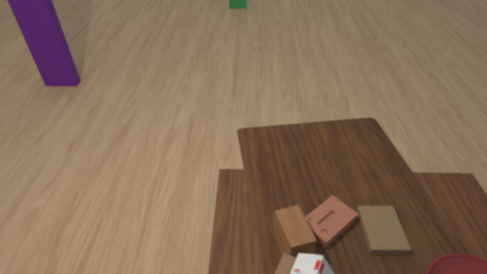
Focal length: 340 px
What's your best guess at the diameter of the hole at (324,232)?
around 1.3 centimeters
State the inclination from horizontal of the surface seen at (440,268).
around 28°
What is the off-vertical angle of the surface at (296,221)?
around 90°
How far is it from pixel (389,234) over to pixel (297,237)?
around 20.0 centimeters
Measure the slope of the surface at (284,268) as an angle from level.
around 0°
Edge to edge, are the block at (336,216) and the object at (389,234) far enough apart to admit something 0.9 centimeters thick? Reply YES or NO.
NO
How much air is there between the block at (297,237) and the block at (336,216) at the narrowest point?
around 0.8 centimeters
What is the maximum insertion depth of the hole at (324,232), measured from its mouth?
around 0.4 centimeters
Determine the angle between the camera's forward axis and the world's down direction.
around 49°
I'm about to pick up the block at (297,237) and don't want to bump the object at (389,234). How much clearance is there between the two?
around 11.3 centimeters
